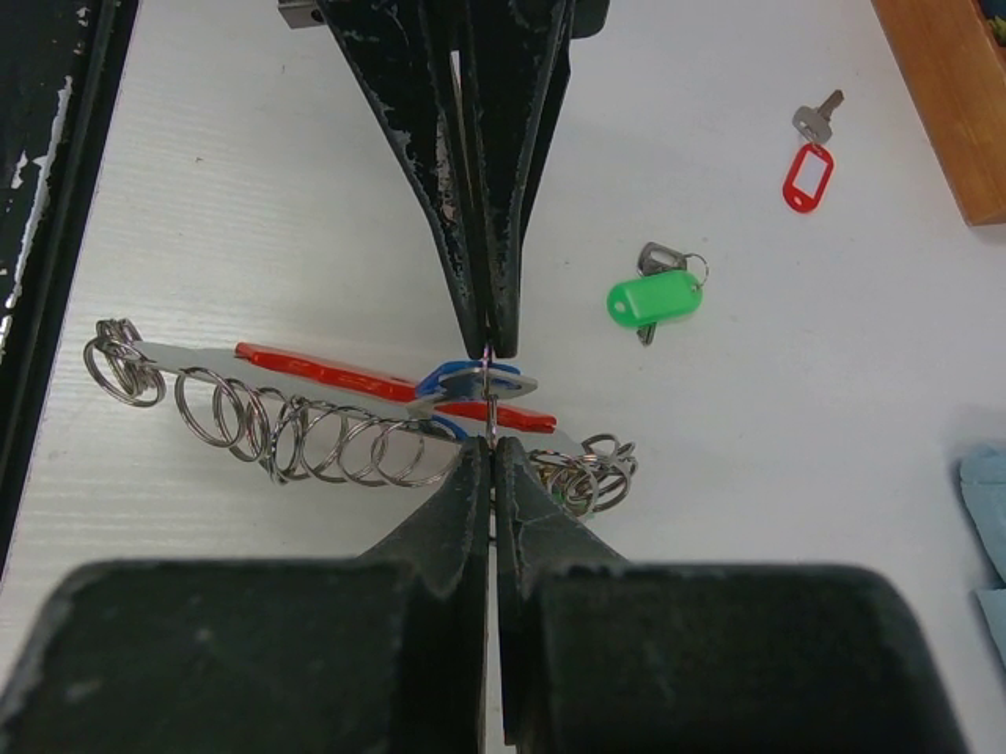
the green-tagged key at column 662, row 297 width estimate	2.1 cm
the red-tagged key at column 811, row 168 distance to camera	34.2 cm
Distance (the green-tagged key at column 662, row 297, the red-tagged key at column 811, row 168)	14.4 cm
